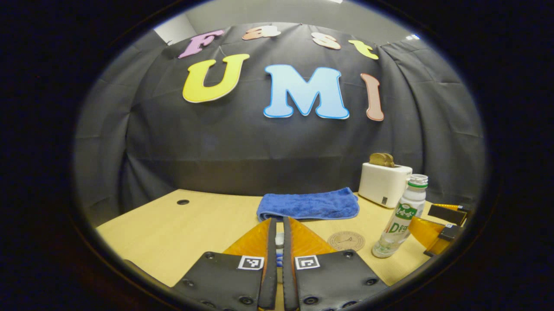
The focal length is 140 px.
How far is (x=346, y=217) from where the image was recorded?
0.371 metres

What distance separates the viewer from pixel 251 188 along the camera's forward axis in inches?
24.09

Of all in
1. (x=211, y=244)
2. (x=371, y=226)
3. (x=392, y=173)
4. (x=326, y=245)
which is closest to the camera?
(x=326, y=245)

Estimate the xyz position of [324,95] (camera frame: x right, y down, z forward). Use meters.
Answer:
(0.226, -0.335, 0.569)

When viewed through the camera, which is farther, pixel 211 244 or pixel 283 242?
pixel 211 244

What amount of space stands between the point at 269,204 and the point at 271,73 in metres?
0.673

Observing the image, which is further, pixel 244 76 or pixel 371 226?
pixel 244 76

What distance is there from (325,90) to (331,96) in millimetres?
45

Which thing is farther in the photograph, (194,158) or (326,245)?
(194,158)

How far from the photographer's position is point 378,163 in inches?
18.32

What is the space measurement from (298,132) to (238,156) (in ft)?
0.959

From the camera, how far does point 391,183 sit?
1.196 ft

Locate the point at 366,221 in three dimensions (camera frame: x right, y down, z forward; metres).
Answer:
(0.286, 0.235, 0.322)

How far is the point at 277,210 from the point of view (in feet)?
1.311

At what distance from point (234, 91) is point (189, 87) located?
264 mm

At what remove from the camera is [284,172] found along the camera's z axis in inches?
23.72

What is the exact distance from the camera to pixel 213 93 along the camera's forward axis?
529 millimetres

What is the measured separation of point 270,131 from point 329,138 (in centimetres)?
26.8

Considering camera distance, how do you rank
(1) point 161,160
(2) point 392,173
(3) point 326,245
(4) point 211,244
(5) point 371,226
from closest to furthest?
(3) point 326,245 < (4) point 211,244 < (5) point 371,226 < (2) point 392,173 < (1) point 161,160

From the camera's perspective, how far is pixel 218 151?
583mm

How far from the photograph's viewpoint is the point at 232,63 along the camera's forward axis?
53.9 cm

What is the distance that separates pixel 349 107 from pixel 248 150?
1.787ft

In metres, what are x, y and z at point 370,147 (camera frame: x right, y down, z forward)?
(0.484, -0.057, 0.595)
